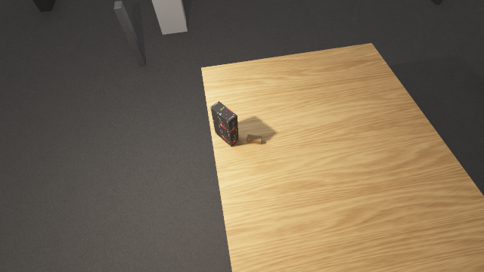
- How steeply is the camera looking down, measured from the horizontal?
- 57 deg
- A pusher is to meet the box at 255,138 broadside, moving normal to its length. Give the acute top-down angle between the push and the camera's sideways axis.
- 77 deg
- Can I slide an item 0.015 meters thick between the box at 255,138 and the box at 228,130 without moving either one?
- yep
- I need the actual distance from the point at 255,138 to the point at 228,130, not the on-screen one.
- 0.132 meters
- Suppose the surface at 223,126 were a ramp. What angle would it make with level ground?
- 90 deg
